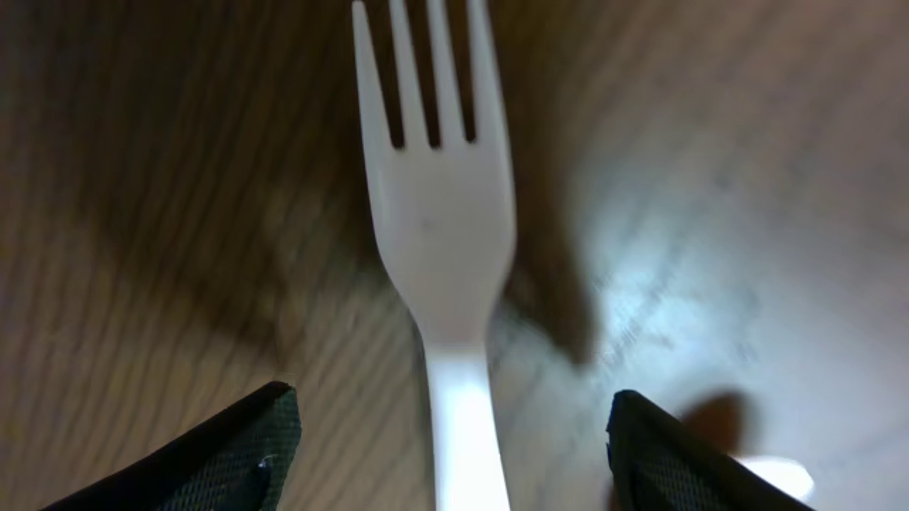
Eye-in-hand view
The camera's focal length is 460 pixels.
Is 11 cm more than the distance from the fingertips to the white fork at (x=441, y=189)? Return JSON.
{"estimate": true}

